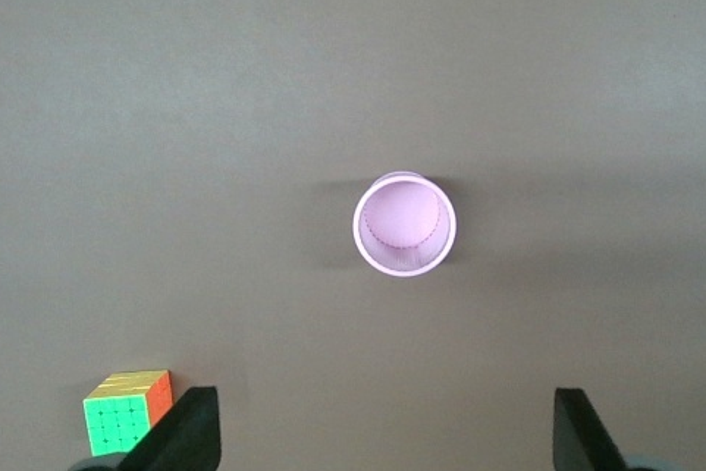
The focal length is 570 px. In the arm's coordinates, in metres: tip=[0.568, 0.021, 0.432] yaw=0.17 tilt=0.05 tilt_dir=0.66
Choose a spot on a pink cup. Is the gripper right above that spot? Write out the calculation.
Pink cup: pixel (404, 217)
Where the gripper would land: (396, 241)
Gap right in the image ≈ 0.008 m
Gap up in the image ≈ 0.024 m
Image right, in the arm's axes = (cos(yaw), sin(yaw)) = (cos(0.17), sin(0.17)) = (0.986, 0.169)
Image up, in the arm's axes = (-sin(yaw), cos(yaw)) = (-0.169, 0.986)
Move = gap right × image right + gap up × image up = 0.008 × (0.986, 0.169) + 0.024 × (-0.169, 0.986) = (0.004, 0.025) m
New position = tip + move = (0.568, 0.021) + (0.004, 0.025) = (0.572, 0.046) m
Length of the move = √(0.004² + 0.025²) = 0.025 m
Lined up (within 0.02 m)? 0.025 ≥ 0.02, so no
